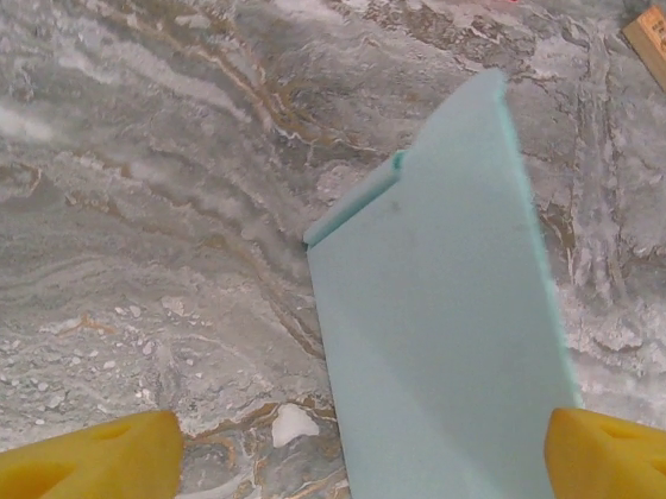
Which is nearer in depth, the surface at 653,359 or the surface at 594,475?
Answer:
the surface at 594,475
distance camera the surface at 627,397
[centimetres]
Answer:
27.2 centimeters
What margin of depth does the surface at 13,421 have over the surface at 648,494 in centimetres?
Answer:
12.4 centimeters
Is the surface at 565,242 or is the surface at 290,117 the farther one from the camera?
Answer:
the surface at 565,242
What is the distance between the surface at 627,397 and the surface at 565,242, measured point to point in centimetres?
Answer:
10.1 centimeters
